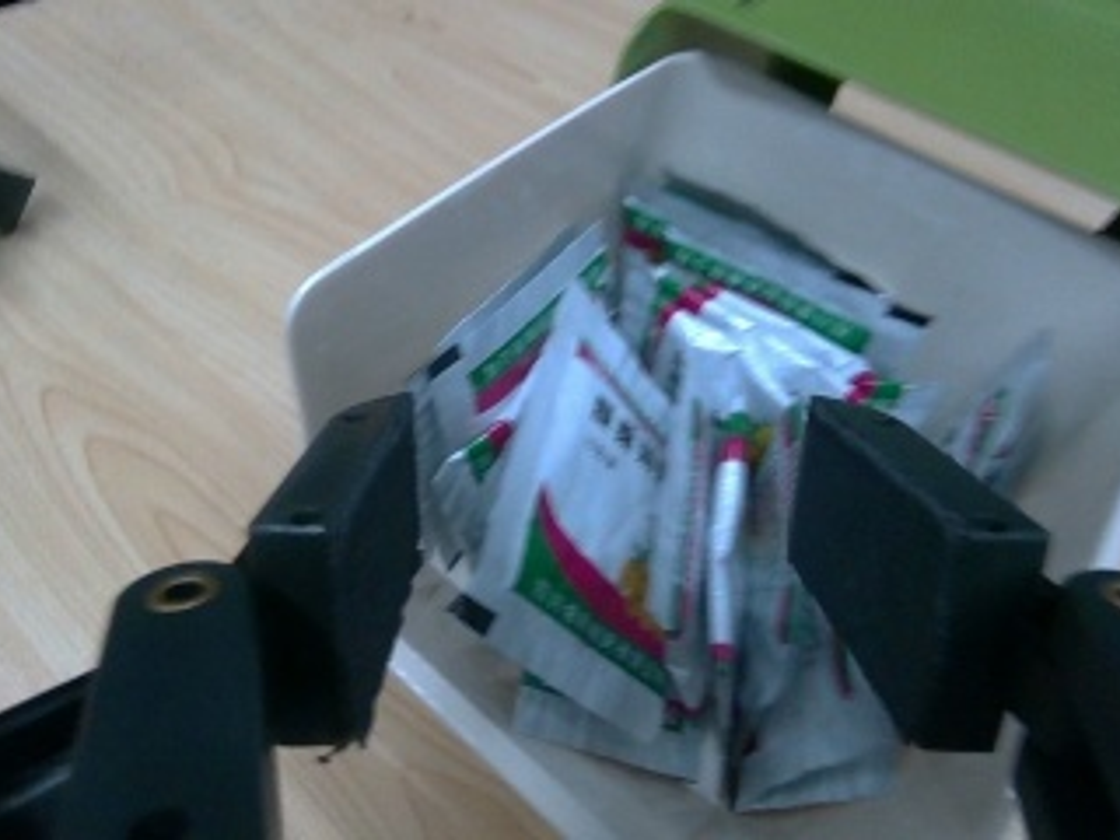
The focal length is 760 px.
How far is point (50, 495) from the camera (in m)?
0.234
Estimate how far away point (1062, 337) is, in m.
0.174
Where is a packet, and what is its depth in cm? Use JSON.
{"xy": [561, 582], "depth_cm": 15.0}
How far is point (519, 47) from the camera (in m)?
0.416
